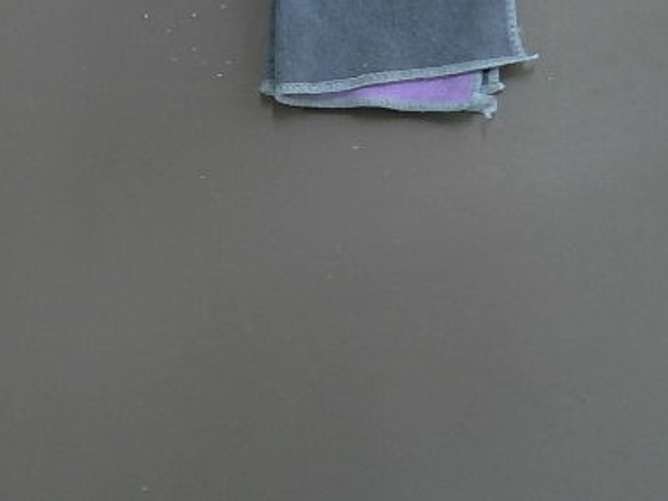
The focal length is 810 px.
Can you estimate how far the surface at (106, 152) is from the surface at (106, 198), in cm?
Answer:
roughly 2.5 cm
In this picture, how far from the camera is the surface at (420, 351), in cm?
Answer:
roughly 38.7 cm
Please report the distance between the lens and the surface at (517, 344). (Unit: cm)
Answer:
roughly 38.3 cm
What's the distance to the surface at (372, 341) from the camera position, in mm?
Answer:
roughly 391 mm
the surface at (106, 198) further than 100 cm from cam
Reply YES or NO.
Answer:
NO
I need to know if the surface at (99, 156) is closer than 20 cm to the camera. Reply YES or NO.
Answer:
NO
